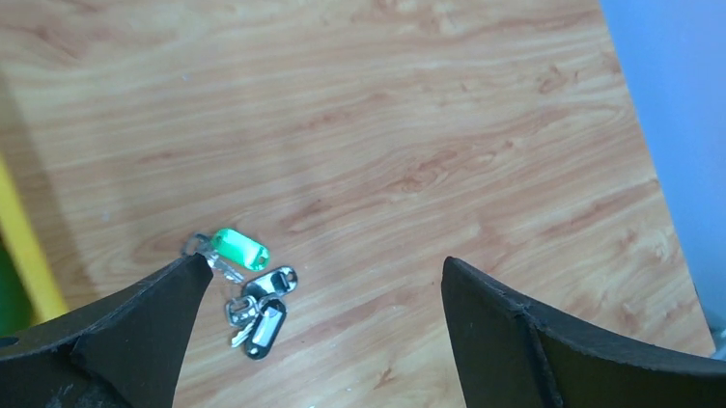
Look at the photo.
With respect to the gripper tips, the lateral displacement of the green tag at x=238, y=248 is 0.07 m to the left.
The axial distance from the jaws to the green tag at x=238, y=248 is 0.11 m.
